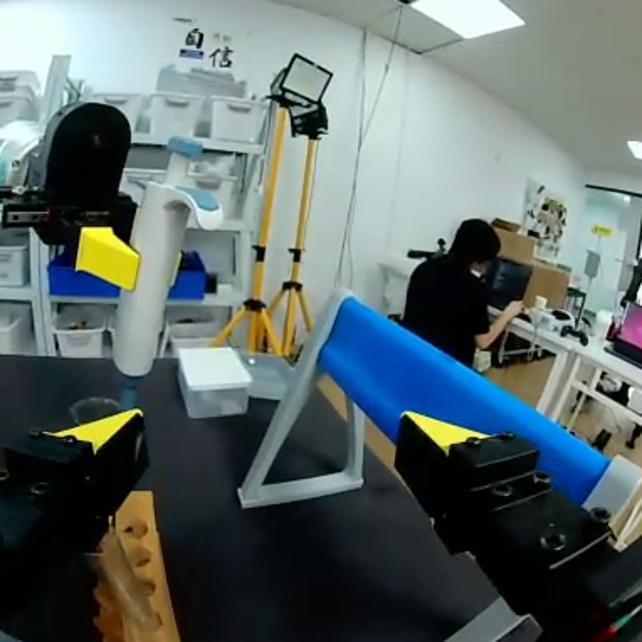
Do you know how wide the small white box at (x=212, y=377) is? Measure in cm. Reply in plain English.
The physical width of the small white box at (x=212, y=377) comes out to 11 cm.
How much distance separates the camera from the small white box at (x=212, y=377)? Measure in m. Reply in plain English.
In camera coordinates, the small white box at (x=212, y=377) has a depth of 0.55 m.
